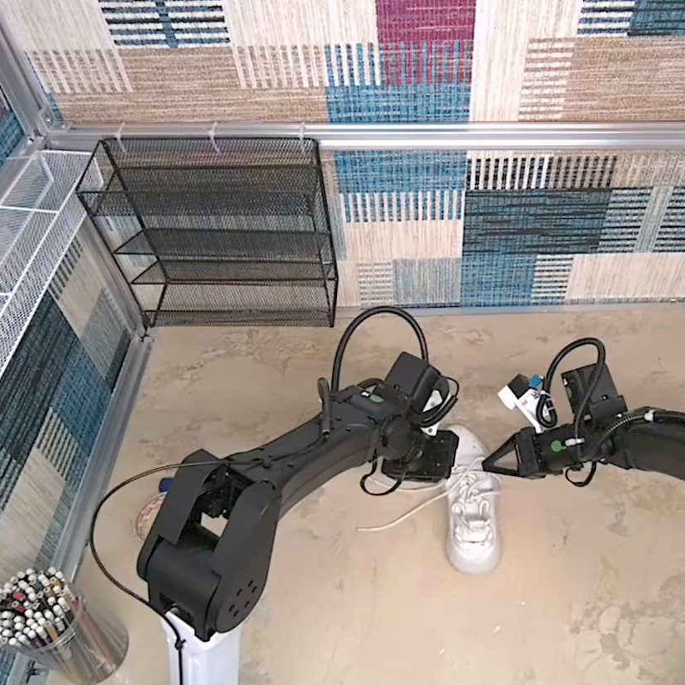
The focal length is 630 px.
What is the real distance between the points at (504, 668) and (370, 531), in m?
0.27
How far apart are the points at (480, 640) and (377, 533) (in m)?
0.21
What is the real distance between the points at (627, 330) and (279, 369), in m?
0.65
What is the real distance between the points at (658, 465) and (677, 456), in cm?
4.2
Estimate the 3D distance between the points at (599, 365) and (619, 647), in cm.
37.5
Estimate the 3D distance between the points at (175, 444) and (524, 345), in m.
0.64
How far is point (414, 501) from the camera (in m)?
0.97
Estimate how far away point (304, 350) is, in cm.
117.7
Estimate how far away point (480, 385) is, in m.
1.12
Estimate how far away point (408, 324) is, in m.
0.86
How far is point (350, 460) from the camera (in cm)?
65.5
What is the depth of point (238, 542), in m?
0.50
